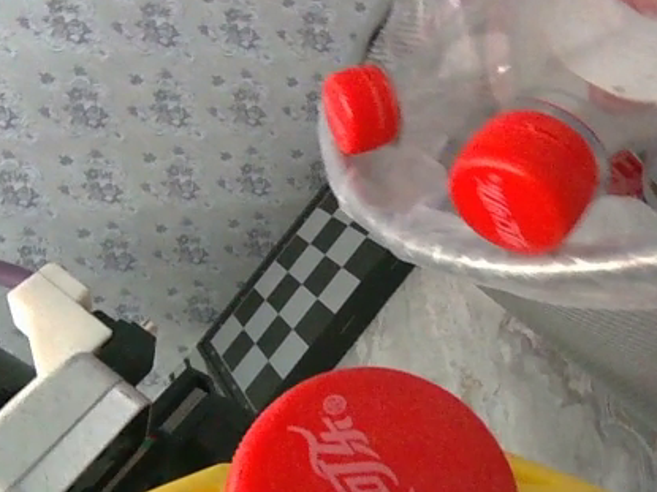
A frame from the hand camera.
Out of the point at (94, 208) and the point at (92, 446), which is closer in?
the point at (92, 446)
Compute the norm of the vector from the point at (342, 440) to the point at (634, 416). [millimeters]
378 mm
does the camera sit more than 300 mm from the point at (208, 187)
yes
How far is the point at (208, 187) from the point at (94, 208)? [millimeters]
129 mm
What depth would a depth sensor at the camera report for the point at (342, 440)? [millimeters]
68 mm
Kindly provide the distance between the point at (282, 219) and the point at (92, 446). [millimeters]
641 mm
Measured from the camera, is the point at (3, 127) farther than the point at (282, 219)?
no
